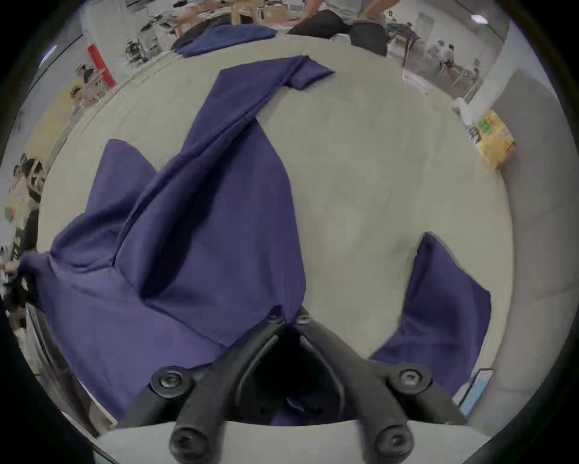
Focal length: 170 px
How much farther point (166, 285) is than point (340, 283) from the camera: 3.7 centimetres.
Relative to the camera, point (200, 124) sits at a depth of 20.8 centimetres.
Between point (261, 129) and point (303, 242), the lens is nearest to point (303, 242).
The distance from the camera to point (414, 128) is 18.3 centimetres.
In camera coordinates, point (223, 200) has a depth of 18.8 centimetres.
